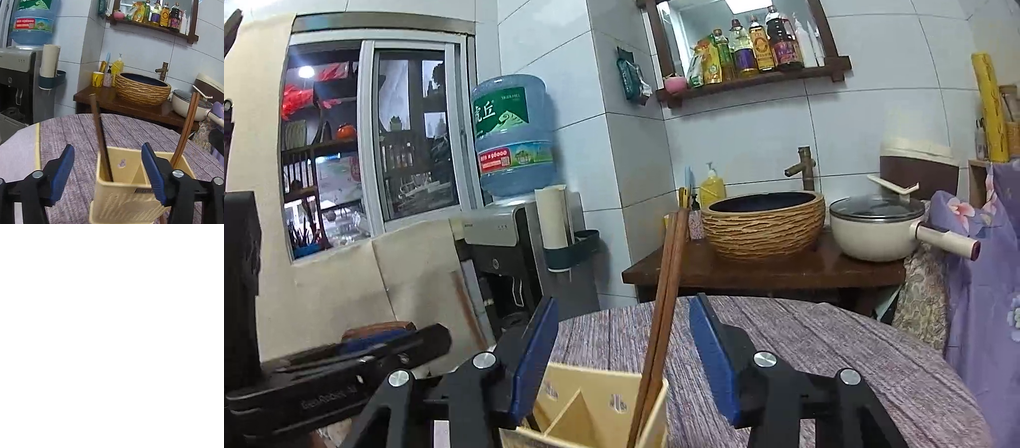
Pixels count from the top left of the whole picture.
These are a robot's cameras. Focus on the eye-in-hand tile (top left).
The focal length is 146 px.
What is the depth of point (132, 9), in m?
0.93
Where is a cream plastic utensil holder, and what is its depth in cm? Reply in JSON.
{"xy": [126, 188], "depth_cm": 15.3}
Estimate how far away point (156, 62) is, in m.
1.11
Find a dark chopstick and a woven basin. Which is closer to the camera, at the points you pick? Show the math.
Dark chopstick: pixel (100, 136), depth: about 19.5 cm
Woven basin: pixel (143, 91), depth: about 79.4 cm
Comparison: 19.5 < 79.4
Answer: dark chopstick
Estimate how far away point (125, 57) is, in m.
1.16
